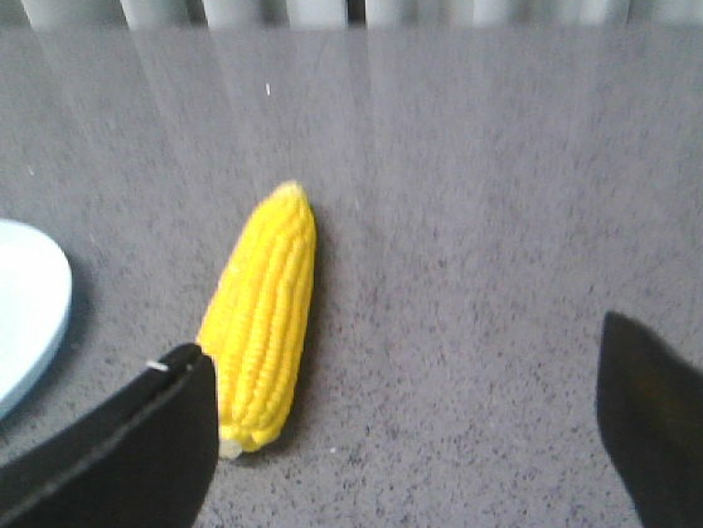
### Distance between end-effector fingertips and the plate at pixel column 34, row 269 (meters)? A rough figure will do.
Around 0.34 m.

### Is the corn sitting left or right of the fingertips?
Left.

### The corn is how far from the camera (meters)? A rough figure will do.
Around 0.30 m.

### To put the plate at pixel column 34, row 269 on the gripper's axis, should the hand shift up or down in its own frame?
Down.

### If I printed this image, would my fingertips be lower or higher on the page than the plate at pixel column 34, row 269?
Lower.

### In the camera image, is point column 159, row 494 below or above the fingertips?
Below.

